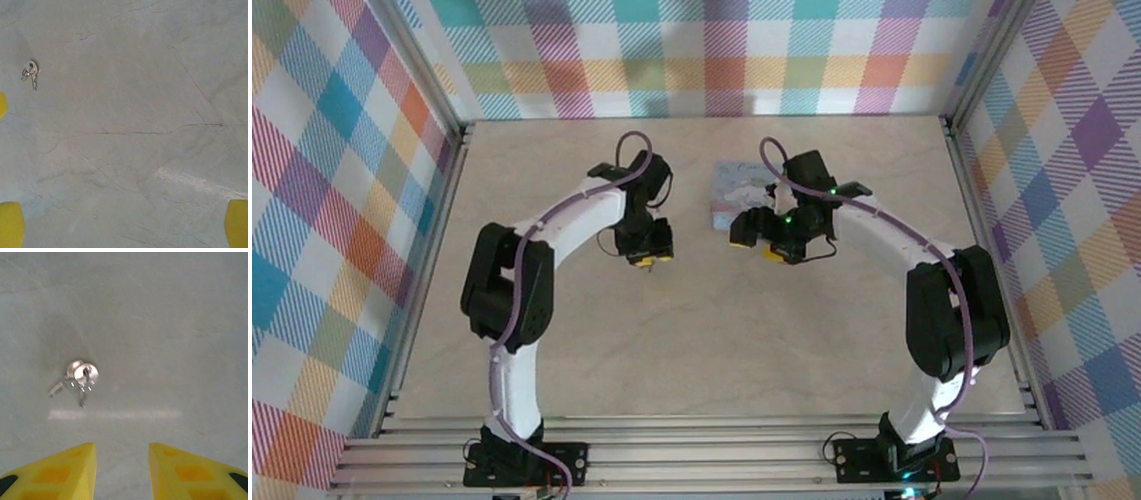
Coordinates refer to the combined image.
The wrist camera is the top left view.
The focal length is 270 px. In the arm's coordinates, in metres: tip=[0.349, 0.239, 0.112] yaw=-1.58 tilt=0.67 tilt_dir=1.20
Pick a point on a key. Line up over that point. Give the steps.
Key: pixel (31, 72)
Where the gripper would land: (215, 138)
Offset right in the image: about -0.189 m
Offset up in the image: about 0.034 m
Image right, in the arm's axes = (cos(yaw), sin(yaw)) = (cos(-1.58), sin(-1.58)) = (-0.009, -1.000)
Image up, in the arm's axes = (-sin(yaw), cos(yaw)) = (1.000, -0.009)
Move = offset right * image right + offset up * image up = -0.189 * (-0.009, -1.000) + 0.034 * (1.000, -0.009) = (0.036, 0.189) m
Target = tip + move = (0.349, 0.239) + (0.036, 0.189) = (0.385, 0.428) m
Length of the move = sqrt(0.036^2 + 0.189^2) = 0.192 m
Already lined up (within 0.02 m)? 0.192 >= 0.02, so no
